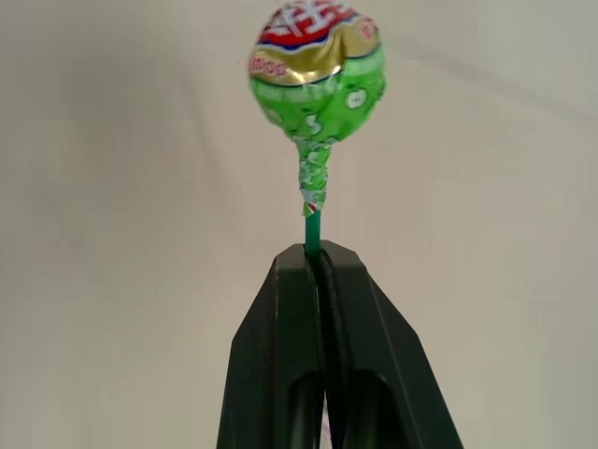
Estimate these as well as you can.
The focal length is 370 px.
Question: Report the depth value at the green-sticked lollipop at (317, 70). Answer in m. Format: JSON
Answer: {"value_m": 0.077}

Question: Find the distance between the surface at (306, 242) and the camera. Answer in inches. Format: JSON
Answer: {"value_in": 3.6}

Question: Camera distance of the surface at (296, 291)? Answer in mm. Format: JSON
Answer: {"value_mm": 70}

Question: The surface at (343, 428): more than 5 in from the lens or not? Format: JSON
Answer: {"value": false}

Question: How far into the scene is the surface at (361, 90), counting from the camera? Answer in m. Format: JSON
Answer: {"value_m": 0.082}

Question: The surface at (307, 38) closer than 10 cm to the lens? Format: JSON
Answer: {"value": true}

